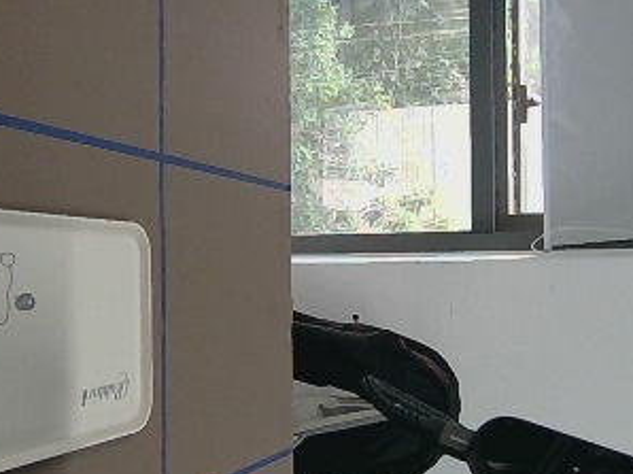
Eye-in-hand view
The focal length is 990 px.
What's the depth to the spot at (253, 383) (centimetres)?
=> 134.5
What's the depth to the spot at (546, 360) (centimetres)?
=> 245.1
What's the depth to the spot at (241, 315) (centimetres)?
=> 131.3
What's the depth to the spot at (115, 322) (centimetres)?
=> 102.1
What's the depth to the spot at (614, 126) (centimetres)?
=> 243.3
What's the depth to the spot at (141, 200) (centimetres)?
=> 107.8
